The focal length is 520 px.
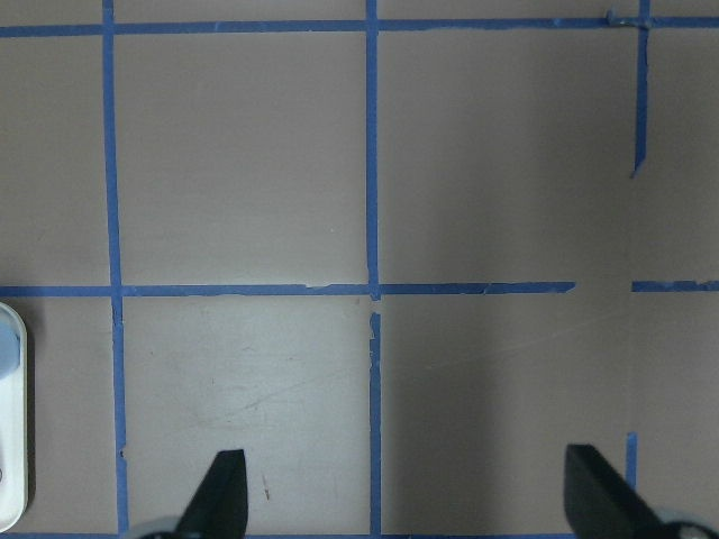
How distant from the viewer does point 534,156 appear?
47.3 cm

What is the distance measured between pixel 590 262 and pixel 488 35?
0.740 feet

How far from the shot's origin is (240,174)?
477mm

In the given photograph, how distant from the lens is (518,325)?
48.2 centimetres

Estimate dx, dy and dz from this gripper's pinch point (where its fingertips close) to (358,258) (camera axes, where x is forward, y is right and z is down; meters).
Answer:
(0.320, -0.016, -0.069)

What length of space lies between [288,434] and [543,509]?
0.822 ft

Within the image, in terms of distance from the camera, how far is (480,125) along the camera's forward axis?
47.2 cm

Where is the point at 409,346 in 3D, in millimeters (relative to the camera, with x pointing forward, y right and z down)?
(484, 43, 69)

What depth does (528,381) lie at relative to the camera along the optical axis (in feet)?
1.589

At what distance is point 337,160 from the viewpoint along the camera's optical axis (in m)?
0.475

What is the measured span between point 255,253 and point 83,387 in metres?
0.207

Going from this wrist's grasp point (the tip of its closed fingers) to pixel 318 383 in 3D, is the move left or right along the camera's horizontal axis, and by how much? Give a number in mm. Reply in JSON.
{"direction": "left", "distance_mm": 54}

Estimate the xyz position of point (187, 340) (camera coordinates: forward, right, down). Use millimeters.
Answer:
(486, -164, 64)

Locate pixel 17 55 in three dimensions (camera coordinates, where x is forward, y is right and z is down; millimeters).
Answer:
(473, -315, -198)

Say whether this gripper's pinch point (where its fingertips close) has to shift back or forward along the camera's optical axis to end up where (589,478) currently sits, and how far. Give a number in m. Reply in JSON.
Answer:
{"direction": "back", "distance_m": 0.031}

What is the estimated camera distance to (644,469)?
488 mm

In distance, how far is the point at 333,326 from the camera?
48.4cm

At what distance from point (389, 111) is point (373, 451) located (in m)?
0.316

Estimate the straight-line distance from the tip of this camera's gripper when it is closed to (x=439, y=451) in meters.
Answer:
0.352

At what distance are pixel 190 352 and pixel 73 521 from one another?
7.93 inches

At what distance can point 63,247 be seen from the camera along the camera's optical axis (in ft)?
1.583

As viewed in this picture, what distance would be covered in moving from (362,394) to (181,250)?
214 mm
